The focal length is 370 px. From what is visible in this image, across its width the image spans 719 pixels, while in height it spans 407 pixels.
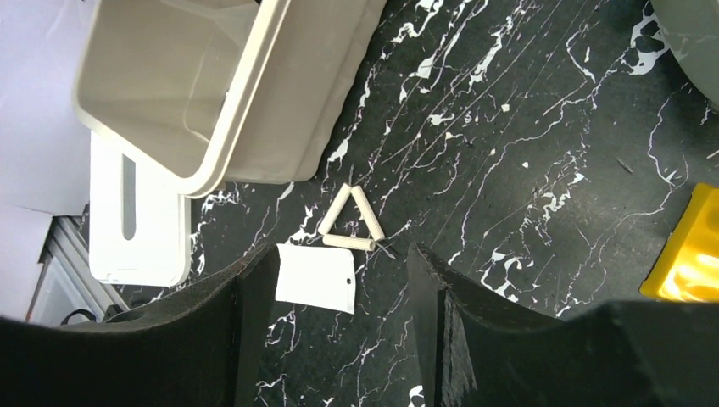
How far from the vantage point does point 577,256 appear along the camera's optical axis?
10.30 inches

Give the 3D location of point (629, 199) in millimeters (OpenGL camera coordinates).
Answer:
(184, 5, -249)

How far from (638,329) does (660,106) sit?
11.24 inches

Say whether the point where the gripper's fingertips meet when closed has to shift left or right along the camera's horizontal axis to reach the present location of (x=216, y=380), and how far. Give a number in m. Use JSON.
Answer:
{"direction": "left", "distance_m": 0.025}

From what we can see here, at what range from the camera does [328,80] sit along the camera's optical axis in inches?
12.28

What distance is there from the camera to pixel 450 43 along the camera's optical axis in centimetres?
31.4

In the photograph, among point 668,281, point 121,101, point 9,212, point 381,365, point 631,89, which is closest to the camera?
point 668,281

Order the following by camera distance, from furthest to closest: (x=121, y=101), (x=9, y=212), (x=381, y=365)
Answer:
1. (x=9, y=212)
2. (x=121, y=101)
3. (x=381, y=365)

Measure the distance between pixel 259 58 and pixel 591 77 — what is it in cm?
23.2

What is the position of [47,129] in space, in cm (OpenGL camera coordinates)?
(-47.0, 11.7, -54.7)

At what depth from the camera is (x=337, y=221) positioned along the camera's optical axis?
359 mm

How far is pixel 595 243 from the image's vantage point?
257 mm

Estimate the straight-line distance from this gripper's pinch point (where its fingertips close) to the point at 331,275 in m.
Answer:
0.21

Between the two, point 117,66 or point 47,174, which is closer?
point 117,66

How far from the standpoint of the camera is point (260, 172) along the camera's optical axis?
29.3cm

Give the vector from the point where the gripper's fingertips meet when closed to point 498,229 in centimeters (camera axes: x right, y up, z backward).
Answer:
(11.6, 0.0, -13.9)

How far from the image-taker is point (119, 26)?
0.33m

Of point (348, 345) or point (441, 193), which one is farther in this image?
point (348, 345)

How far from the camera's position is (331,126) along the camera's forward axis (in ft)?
1.16

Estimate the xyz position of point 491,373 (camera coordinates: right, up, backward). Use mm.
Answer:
(21, -26, -58)

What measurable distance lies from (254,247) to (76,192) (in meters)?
0.44

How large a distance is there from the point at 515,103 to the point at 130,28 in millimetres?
350

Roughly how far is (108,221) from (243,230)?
25.2cm

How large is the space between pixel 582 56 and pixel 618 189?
0.10 meters

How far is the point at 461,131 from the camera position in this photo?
306 mm

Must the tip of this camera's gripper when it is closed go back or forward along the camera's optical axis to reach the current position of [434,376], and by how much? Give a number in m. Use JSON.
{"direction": "back", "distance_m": 0.053}
